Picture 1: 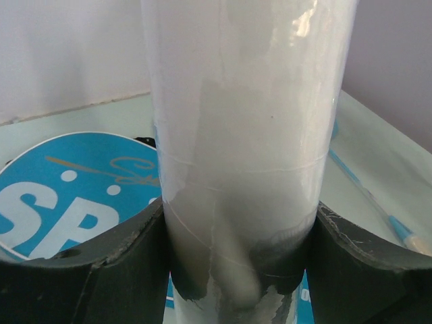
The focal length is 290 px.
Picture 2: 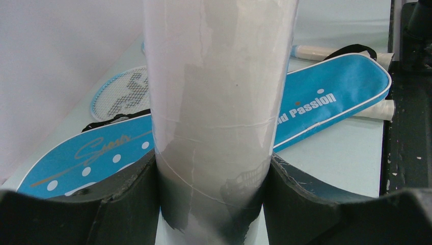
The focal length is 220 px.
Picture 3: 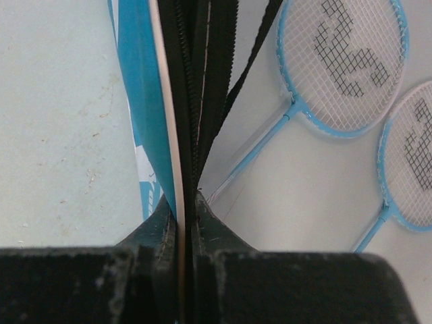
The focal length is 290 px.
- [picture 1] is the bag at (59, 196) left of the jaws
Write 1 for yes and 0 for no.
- 1
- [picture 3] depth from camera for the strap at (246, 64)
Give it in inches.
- 12.1 inches
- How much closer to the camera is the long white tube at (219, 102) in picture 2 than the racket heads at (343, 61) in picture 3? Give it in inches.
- 11.0 inches
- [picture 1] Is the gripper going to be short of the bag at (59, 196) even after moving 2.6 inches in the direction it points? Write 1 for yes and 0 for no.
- 1
